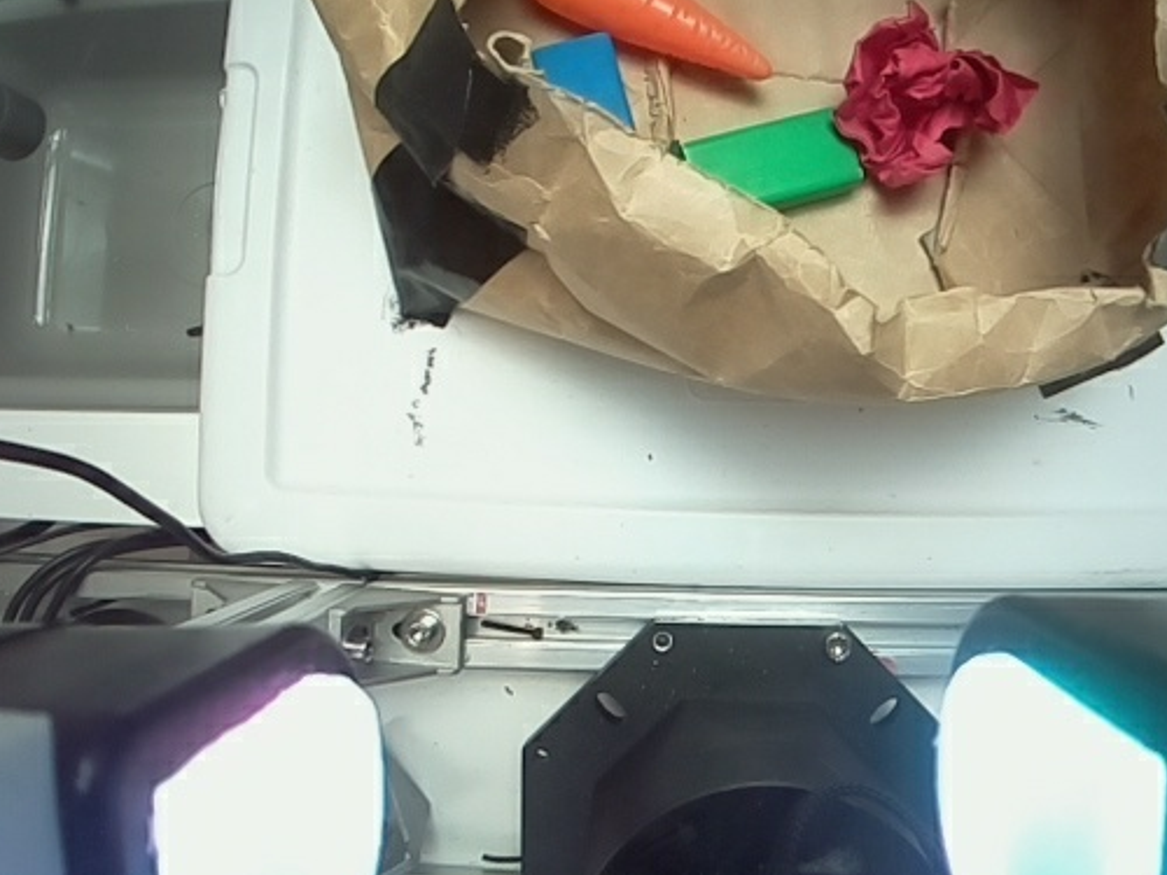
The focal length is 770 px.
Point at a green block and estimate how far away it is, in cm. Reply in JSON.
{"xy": [790, 164], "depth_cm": 27.5}
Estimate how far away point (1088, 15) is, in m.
0.277
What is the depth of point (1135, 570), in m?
0.268
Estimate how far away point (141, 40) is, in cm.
29.7
